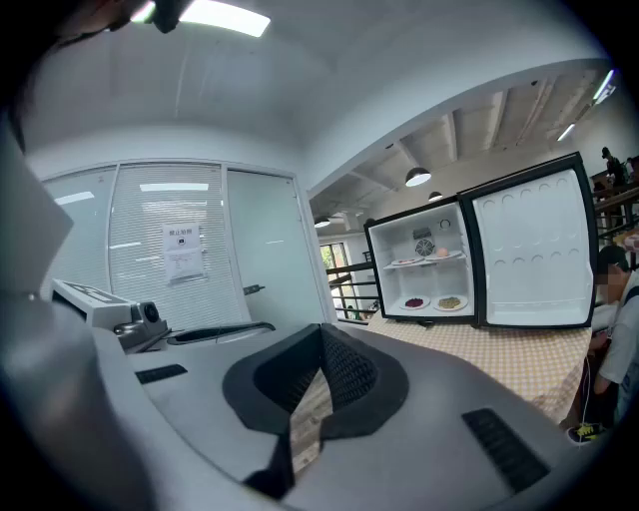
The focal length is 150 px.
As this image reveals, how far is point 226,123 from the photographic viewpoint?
53.98 inches

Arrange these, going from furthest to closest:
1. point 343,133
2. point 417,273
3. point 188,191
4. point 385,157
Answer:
point 385,157 → point 343,133 → point 188,191 → point 417,273

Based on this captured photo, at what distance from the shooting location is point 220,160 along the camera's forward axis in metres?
1.292

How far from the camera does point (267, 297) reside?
144.8 centimetres

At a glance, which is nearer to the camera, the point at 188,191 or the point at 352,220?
the point at 188,191

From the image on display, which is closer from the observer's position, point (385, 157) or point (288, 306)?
point (288, 306)

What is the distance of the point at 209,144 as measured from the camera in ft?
4.022

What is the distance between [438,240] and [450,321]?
37.8 cm

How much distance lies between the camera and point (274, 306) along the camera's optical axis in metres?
1.479

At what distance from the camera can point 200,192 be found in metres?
1.152

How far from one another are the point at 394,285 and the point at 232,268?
1313 millimetres

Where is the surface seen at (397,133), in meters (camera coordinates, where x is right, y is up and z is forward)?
(0.770, 1.168, 1.189)

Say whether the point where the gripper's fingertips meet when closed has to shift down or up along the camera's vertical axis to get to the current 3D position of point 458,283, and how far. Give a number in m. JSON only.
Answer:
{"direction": "down", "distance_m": 0.109}

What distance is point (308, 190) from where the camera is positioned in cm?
208.5

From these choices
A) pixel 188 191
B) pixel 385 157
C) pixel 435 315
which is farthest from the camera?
pixel 385 157

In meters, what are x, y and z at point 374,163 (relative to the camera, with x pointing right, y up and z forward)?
(1.510, 2.426, 3.744)

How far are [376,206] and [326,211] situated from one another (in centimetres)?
228.2

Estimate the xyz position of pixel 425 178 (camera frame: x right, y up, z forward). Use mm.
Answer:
(1964, 1347, 2335)

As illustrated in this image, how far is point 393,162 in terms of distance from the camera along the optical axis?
3.700 metres

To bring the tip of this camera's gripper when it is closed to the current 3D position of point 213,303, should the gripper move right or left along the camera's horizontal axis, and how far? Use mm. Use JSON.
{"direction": "left", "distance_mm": 906}

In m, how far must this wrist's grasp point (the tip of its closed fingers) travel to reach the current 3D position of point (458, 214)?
0.611

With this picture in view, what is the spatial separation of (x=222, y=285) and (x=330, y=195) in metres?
4.348

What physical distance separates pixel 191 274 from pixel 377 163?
4660mm

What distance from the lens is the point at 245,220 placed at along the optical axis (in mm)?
1446

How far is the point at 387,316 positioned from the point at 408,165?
15.723 feet

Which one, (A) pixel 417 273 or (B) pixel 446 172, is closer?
(A) pixel 417 273

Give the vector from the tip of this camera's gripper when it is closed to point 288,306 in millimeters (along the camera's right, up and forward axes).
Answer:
(-351, -571, 1474)
